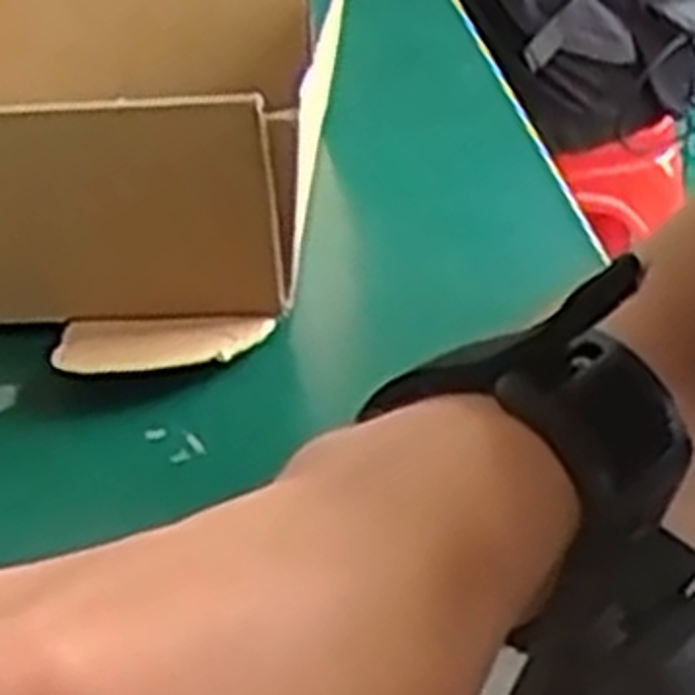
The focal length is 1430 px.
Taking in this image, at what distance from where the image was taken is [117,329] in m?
0.458

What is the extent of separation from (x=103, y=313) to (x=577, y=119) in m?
0.964

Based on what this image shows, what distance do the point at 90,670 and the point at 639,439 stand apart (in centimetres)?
12.8

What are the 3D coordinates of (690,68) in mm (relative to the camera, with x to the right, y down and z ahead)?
(320, -258, 1369)

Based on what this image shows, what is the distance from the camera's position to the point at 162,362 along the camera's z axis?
1.413 ft

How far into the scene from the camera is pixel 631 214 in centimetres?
151.6

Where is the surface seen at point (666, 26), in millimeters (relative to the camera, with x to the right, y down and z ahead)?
(295, -295, 1358)

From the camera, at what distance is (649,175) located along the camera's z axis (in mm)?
1514

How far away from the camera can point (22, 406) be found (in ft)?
1.418

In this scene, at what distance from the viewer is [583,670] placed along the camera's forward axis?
0.813 feet

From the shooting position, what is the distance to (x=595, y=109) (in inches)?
53.66

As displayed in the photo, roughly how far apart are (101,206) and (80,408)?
6.3 centimetres

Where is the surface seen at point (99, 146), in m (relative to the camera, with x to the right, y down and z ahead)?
(-0.074, -0.059, 0.434)

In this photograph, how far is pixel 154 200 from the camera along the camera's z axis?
1.449ft

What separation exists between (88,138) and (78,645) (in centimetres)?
28.6

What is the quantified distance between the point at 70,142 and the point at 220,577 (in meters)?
0.263

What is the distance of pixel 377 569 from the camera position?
7.95 inches
